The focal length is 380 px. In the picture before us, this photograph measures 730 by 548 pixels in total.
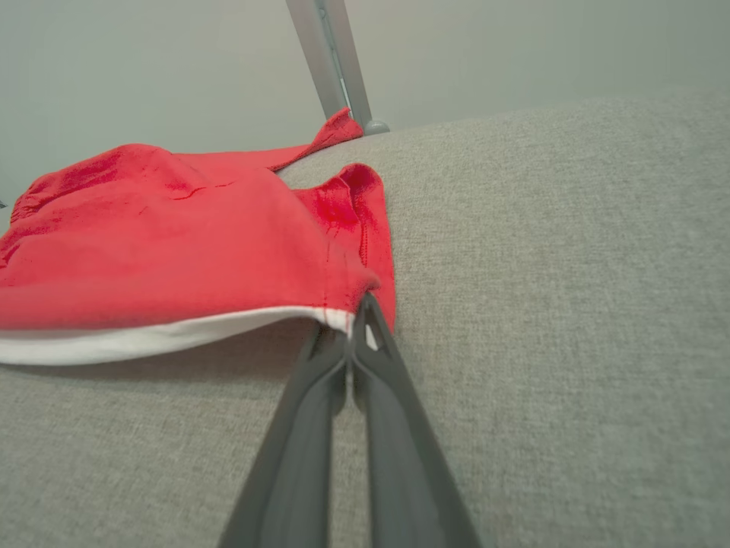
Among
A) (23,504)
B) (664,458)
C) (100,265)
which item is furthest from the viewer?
(100,265)

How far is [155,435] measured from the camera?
13.4 cm

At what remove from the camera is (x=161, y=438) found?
0.436 ft

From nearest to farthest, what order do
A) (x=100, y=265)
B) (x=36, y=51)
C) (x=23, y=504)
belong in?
(x=23, y=504)
(x=100, y=265)
(x=36, y=51)

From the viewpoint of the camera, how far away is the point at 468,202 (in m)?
0.186

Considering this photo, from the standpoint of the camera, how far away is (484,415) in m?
0.115

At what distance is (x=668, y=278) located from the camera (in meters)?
0.134

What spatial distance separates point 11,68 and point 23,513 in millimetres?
835

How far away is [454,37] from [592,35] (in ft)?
0.521

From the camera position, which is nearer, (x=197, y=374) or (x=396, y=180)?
(x=197, y=374)

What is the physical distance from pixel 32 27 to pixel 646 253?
850mm

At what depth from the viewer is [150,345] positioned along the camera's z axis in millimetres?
148

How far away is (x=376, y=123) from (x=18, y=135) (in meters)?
0.763

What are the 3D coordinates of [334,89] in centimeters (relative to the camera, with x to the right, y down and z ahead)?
(-4.4, -27.2, 54.6)

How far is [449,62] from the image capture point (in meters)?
0.499

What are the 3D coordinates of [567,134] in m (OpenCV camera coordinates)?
(0.111, -0.076, 0.211)

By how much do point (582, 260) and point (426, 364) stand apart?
0.073 metres

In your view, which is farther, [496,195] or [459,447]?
[496,195]

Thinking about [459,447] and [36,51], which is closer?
[459,447]

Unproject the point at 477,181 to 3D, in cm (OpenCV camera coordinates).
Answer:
(5.8, -4.8, 19.7)

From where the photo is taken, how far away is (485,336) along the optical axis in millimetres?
133

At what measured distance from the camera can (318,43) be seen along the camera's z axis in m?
0.504

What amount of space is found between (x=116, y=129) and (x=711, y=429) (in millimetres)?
849
